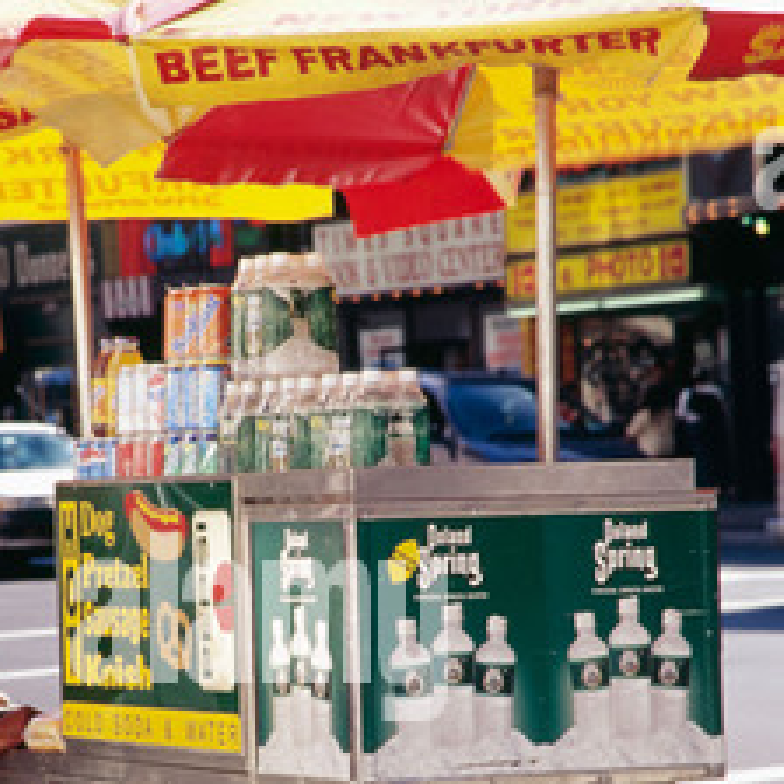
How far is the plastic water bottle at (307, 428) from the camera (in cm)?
531.6
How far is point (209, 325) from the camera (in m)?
5.723
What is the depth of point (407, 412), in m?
5.234
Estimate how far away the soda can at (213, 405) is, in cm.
563.7
